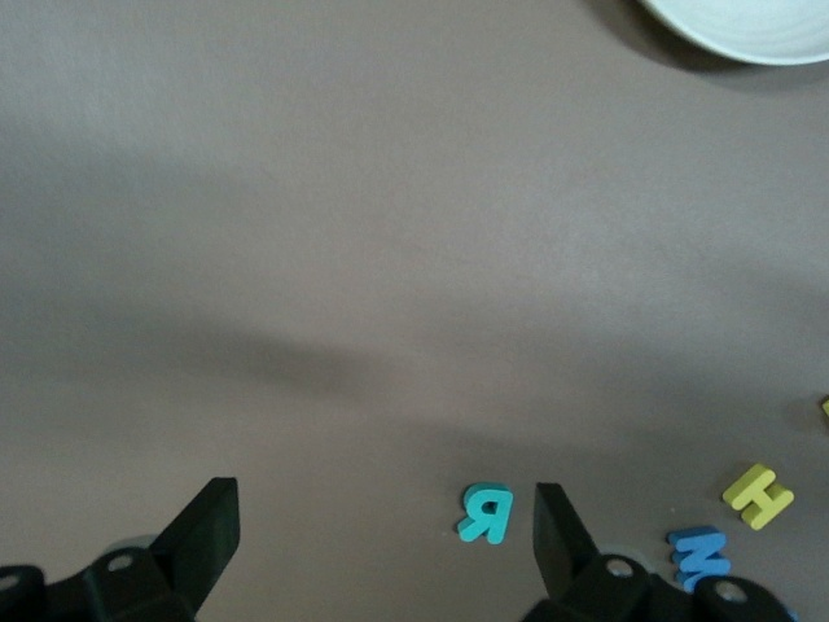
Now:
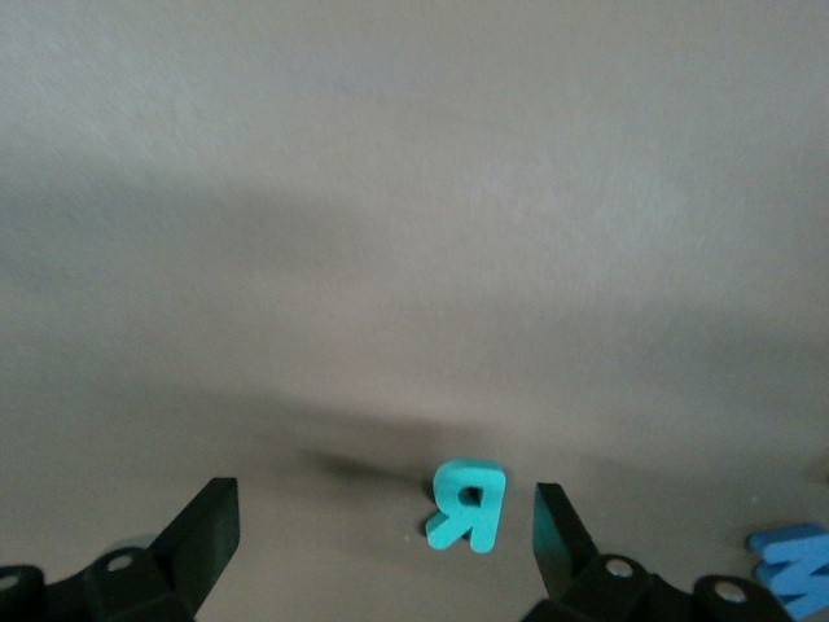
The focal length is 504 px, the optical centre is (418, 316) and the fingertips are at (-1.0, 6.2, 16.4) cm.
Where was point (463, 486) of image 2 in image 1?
[484, 501]
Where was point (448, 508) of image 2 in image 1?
[474, 515]
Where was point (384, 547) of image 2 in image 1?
[427, 540]
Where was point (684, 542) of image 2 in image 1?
[626, 537]
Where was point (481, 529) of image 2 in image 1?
[495, 528]
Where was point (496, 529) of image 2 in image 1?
[505, 528]
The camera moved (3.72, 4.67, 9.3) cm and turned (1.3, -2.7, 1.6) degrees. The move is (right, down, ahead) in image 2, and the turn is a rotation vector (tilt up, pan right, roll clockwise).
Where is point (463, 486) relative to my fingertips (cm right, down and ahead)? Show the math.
Match in image 1: (484, 501)
Lens distortion: small
Corrected for the turn = (484, 501) rotated by (-1.3, 2.7, -1.6) degrees = (514, 513)
Disparity in x = 514 - 463 = 51 px
Pixels from centre = 514 - 418 = 96 px
Depth = (focal length * move right - pixels from centre * move ahead) / disparity = (504 * 3.72 - 96 * 9.3) / 51 = (1874.88 - 892.8) / 51 = 982.08 / 51 = 19.3 cm
Right of the camera = (x - centre x) * depth / focal length = (463 - 418) * 19.3 / 504 = 1.7 cm
Down from the camera = (y - centre y) * depth / focal length = (486 - 316) * 19.3 / 504 = 6.5 cm
From the fingertips = (right, down, depth) - fingertips = (1.7, 6.5, 19.3) - (-1.0, 6.2, 16.4) = (2.7, 0.3, 2.9) cm
Between the fingers? no
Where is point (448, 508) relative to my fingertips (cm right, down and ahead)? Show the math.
Match in image 1: (474, 515)
Lens distortion: small
Corrected for the turn = (474, 515) rotated by (-1.3, 2.7, -1.6) degrees = (505, 528)
Disparity in x = 505 - 448 = 57 px
Pixels from centre = 505 - 418 = 87 px
Depth = (focal length * move right - pixels from centre * move ahead) / disparity = (504 * 3.72 - 87 * 9.3) / 57 = (1874.88 - 809.1) / 57 = 1065.78 / 57 = 18.7 cm
Right of the camera = (x - centre x) * depth / focal length = (448 - 418) * 18.7 / 504 = 1.1 cm
Down from the camera = (y - centre y) * depth / focal length = (508 - 316) * 18.7 / 504 = 7.1 cm
From the fingertips = (right, down, depth) - fingertips = (1.1, 7.1, 18.7) - (-1.0, 6.2, 16.4) = (2.1, 0.9, 2.3) cm
Between the fingers? no
